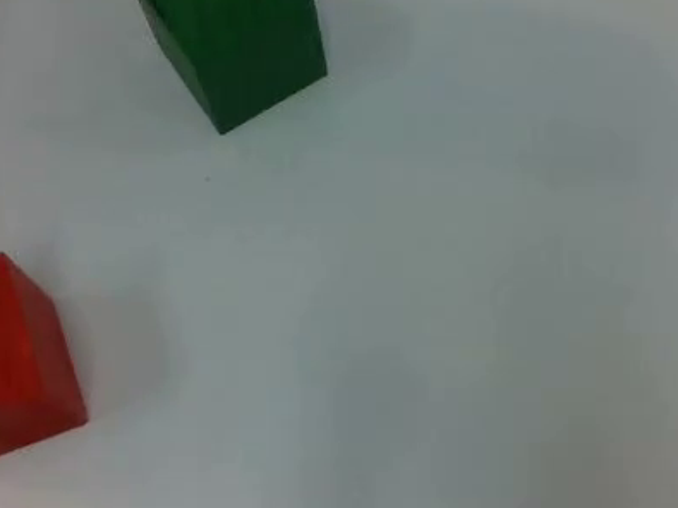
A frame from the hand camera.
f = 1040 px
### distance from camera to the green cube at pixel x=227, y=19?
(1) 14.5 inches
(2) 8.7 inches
1

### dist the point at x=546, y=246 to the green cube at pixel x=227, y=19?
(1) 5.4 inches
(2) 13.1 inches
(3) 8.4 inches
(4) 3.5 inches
1

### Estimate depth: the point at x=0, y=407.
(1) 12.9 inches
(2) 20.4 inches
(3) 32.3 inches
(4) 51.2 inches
1

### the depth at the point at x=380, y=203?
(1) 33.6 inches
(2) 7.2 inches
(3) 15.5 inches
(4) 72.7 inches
3

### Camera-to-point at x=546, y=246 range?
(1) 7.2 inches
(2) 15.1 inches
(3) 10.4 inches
2

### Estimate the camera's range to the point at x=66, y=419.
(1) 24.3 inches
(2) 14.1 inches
2

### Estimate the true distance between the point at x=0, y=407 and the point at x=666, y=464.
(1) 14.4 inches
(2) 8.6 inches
2

